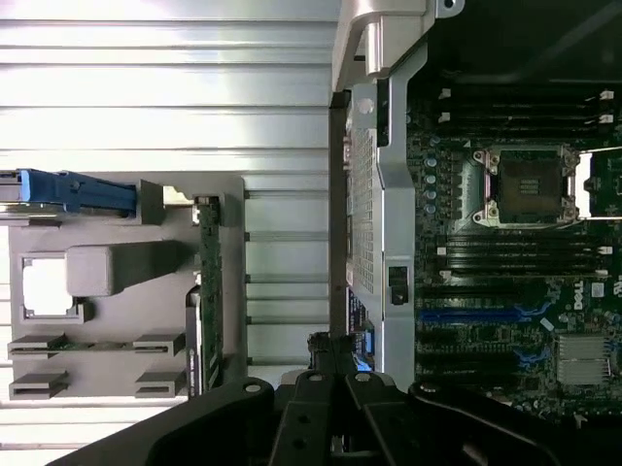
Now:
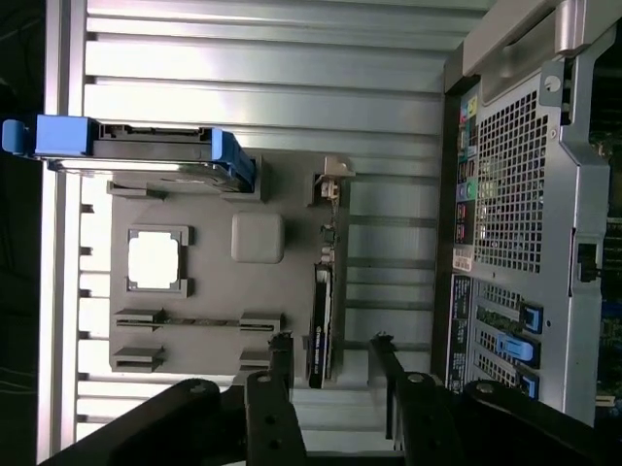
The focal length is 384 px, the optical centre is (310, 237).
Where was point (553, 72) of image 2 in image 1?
[366, 94]
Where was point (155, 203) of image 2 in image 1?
[50, 230]
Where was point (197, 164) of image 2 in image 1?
[18, 204]
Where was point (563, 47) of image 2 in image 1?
[371, 69]
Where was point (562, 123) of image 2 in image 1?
[379, 145]
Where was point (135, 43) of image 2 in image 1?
[24, 71]
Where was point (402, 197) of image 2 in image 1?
[296, 212]
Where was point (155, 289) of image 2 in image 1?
[52, 316]
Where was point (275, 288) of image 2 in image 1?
[174, 309]
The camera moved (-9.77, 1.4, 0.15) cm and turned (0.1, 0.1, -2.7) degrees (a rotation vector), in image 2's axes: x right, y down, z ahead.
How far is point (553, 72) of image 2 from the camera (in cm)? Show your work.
In image 1: (366, 94)
Lens distortion: small
With the camera's turn undone = (366, 94) rotated by (-0.1, -0.1, 2.7) degrees = (372, 98)
Disparity in x = 372 − 553 = -181 px
Pixels from centre = 372 − 310 = 62 px
Depth = (focal length × move right − pixels from centre × move ahead) / disparity = (384 × (-9.77) − 62 × 0.15) / (-181) = (-3751.68 − 9.3) / (-181) = -3760.98 / (-181) = 20.8 cm
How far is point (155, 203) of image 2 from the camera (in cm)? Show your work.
In image 1: (50, 230)
Lens distortion: small
With the camera's turn undone = (50, 230) rotated by (-0.1, -0.1, 2.7) degrees = (50, 218)
Disparity in x = 50 − 155 = -105 px
Pixels from centre = 50 − 310 = -260 px
Depth = (focal length × move right − pixels from centre × move ahead) / disparity = (384 × (-9.77) − (-260) × 0.15) / (-105) = (-3751.68 − (-39)) / (-105) = -3712.68 / (-105) = 35.4 cm
